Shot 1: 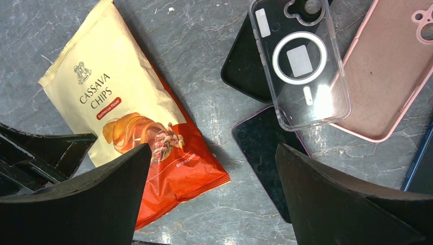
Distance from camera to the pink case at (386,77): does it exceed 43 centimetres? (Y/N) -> N
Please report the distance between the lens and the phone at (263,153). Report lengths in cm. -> Roughly 27.7 centimetres
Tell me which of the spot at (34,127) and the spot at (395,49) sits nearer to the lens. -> The spot at (395,49)
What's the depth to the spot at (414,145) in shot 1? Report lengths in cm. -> Roughly 23.2 centimetres
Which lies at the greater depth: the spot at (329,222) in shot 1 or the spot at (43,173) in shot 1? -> The spot at (43,173) in shot 1
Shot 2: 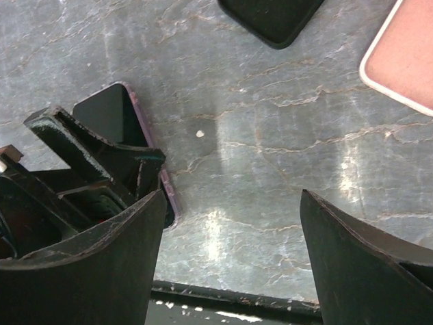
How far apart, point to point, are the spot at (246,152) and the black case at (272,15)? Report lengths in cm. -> Roughly 11.6 centimetres
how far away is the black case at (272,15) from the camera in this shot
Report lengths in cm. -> Roughly 23.8 centimetres
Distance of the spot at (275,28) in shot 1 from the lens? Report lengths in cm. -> Roughly 24.0 centimetres
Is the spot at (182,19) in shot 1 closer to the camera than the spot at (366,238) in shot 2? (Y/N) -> N
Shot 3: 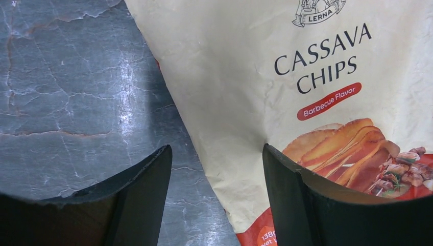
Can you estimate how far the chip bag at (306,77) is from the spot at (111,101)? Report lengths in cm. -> Roughly 12.8 centimetres
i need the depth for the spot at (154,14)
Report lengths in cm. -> Roughly 11.5 centimetres
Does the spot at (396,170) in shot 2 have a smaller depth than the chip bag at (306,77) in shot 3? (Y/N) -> N
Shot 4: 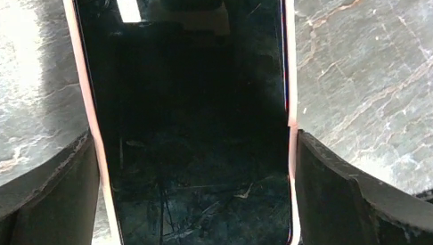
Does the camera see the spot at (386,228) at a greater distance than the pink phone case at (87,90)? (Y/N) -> N
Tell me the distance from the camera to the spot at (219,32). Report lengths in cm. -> Roughly 13.0 centimetres
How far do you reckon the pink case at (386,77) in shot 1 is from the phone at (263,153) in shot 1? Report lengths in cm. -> Roughly 15.4 centimetres
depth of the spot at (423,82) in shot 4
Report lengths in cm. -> Roughly 17.9 centimetres
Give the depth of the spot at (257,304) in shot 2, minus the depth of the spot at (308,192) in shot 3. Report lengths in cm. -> 20.1 centimetres
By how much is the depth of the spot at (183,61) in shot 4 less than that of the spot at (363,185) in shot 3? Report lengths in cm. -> 4.7 centimetres
